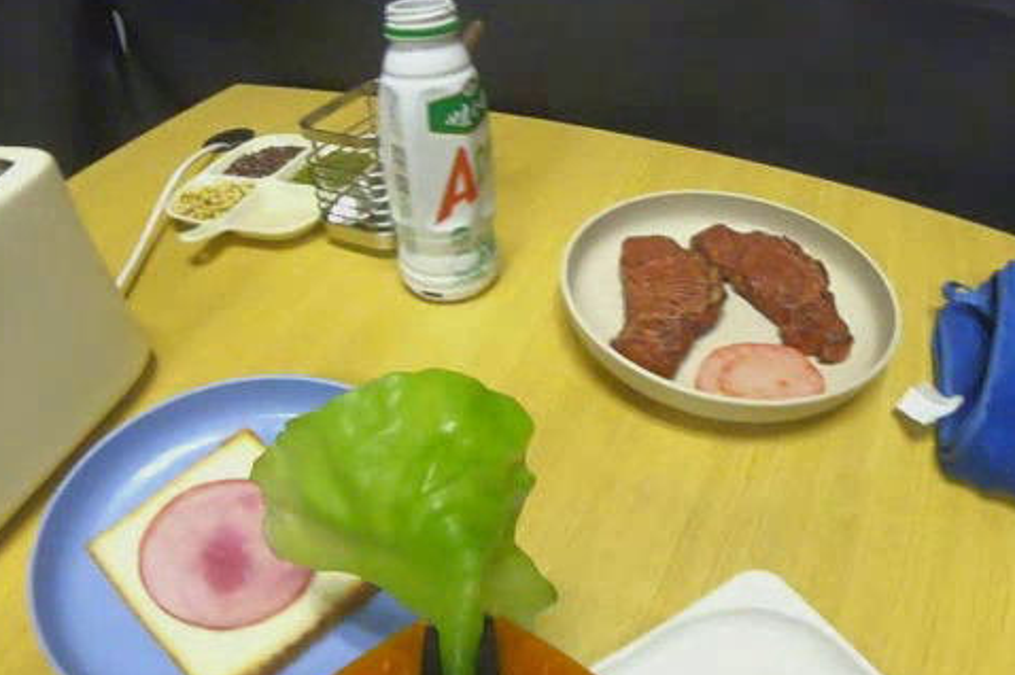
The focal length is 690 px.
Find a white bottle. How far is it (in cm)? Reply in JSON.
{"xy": [438, 153], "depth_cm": 34.8}
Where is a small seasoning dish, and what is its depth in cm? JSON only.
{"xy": [245, 194], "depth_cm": 52.4}
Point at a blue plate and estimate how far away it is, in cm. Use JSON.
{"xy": [96, 521], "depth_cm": 28.4}
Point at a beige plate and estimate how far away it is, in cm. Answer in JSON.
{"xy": [733, 306], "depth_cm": 38.8}
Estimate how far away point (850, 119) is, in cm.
52.6
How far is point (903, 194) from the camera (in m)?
0.545
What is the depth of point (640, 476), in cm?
30.7
